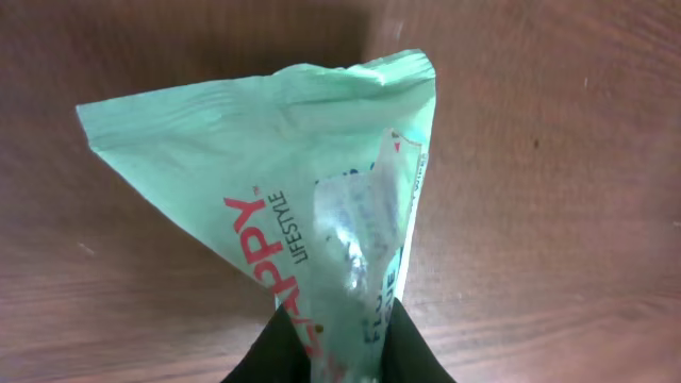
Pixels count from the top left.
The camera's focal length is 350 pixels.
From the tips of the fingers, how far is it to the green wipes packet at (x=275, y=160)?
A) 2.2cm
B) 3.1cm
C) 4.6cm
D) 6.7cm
C
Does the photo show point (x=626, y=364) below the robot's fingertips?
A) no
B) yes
B
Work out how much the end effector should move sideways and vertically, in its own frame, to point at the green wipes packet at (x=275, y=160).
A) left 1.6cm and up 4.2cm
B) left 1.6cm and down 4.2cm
A
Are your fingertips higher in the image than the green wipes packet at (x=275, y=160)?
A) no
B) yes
A
